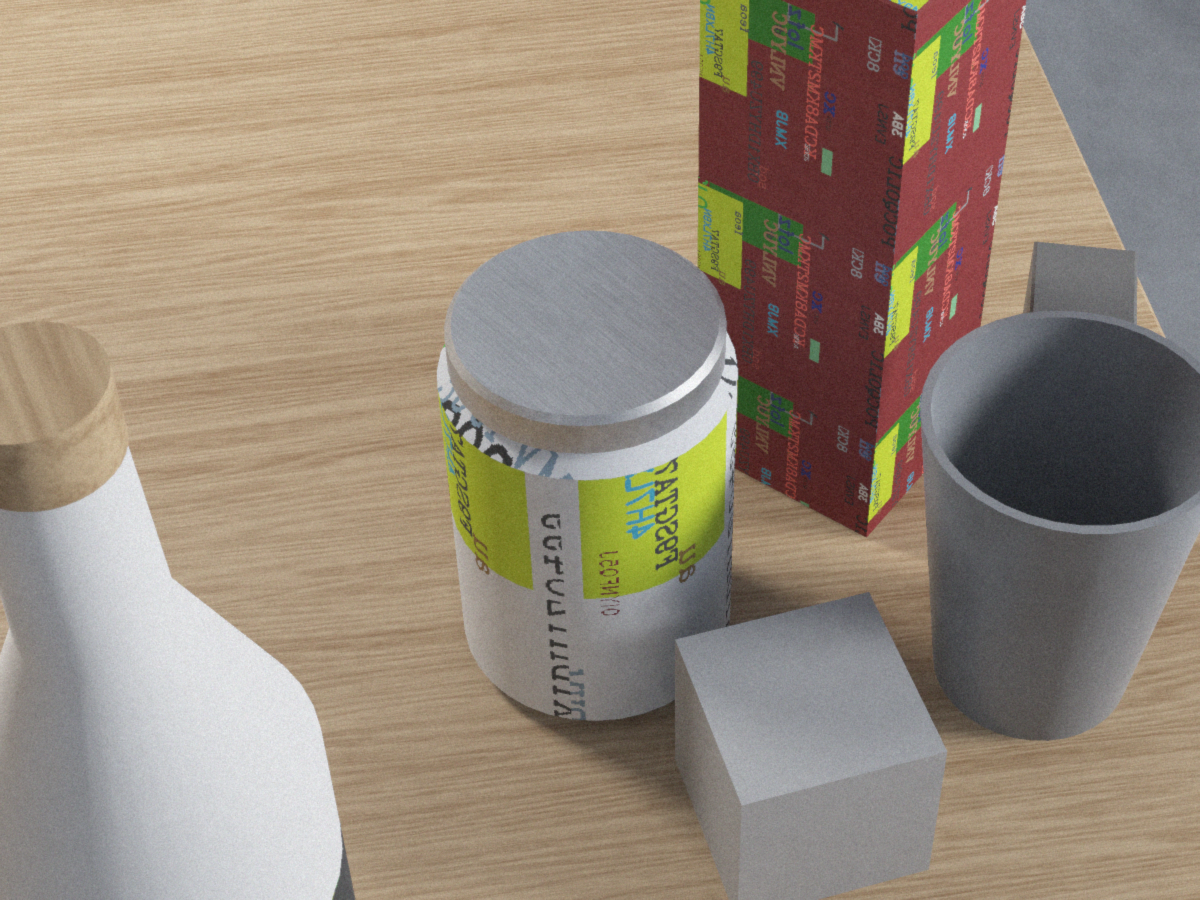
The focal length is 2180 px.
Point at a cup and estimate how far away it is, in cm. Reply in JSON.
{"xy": [1062, 456], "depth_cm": 68.2}
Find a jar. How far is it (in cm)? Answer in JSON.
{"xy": [589, 468], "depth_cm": 60.3}
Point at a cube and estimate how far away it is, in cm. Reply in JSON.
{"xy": [807, 752], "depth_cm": 60.8}
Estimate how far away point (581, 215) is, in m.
0.860
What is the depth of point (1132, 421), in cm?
66.1
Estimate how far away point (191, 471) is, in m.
0.770
